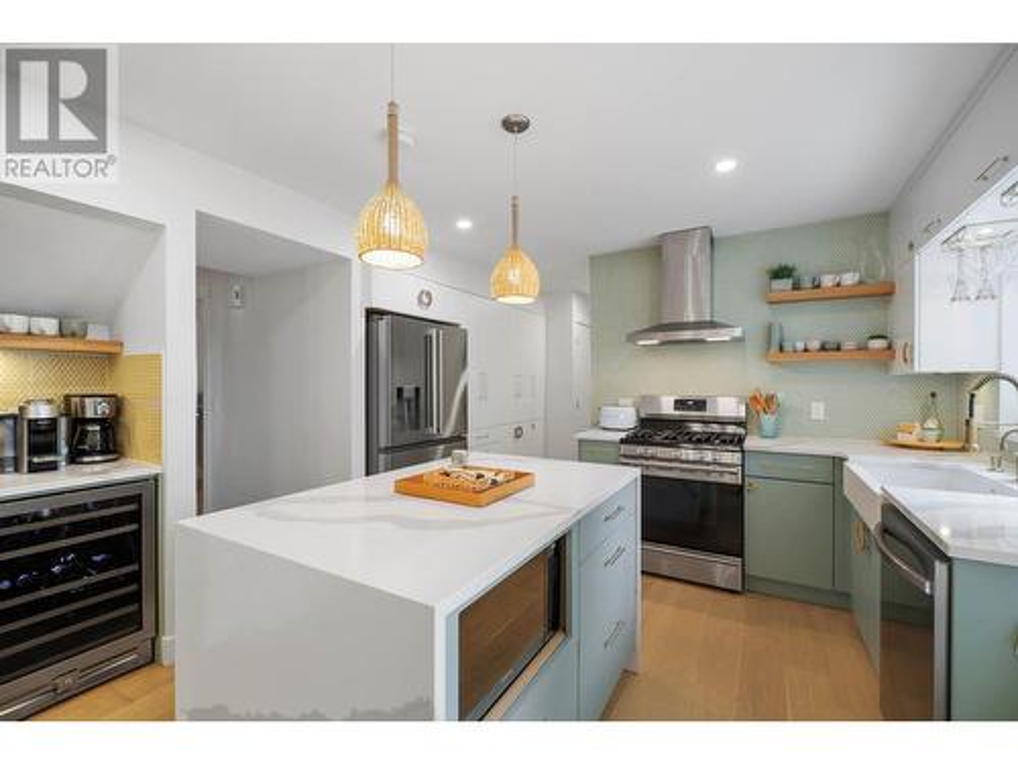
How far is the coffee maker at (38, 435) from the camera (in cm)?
190.6
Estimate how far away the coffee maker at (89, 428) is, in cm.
207.6
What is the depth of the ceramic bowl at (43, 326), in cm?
201.6
